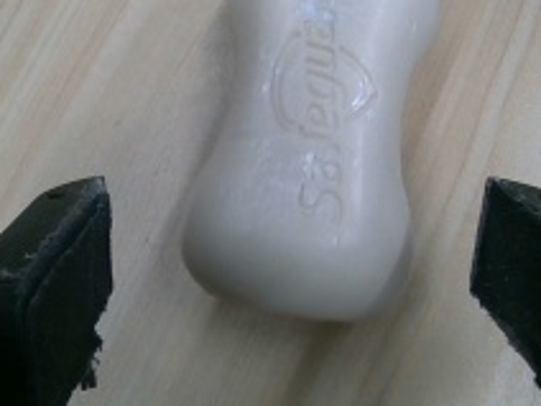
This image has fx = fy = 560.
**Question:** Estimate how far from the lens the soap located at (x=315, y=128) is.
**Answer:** 11.7cm.

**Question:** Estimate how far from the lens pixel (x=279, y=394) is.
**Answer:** 13.8cm.

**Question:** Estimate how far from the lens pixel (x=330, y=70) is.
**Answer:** 12.0cm.

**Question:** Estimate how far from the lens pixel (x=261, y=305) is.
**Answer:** 12.0cm.

